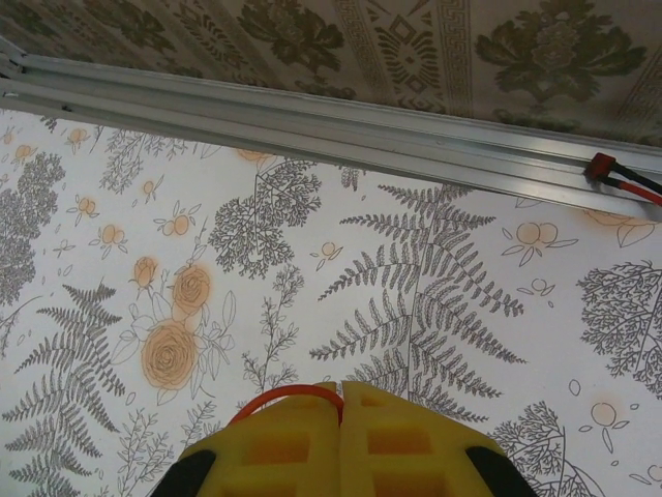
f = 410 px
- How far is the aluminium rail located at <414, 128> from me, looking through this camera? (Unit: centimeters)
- Roughly 25.5 centimeters.
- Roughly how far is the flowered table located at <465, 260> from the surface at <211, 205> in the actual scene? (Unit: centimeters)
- Approximately 15.5 centimeters.
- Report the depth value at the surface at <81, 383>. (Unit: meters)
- It's 0.256 meters away.
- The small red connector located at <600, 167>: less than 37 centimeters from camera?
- Yes.
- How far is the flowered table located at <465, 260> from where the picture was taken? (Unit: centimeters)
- About 19.4 centimeters.
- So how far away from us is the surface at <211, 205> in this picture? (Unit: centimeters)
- It's roughly 25.2 centimeters from the lens.
